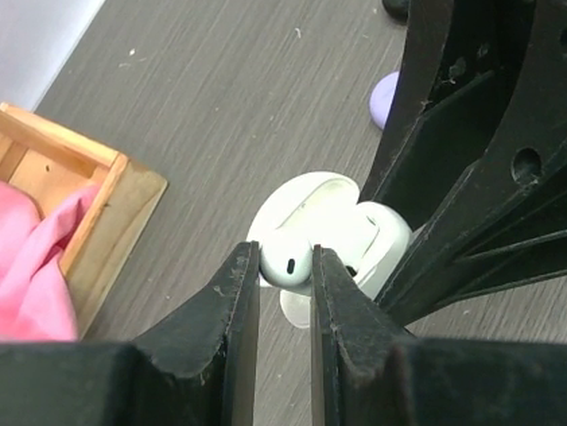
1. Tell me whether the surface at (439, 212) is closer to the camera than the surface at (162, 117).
yes
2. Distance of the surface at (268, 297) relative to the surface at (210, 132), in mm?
169
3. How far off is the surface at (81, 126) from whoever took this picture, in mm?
573
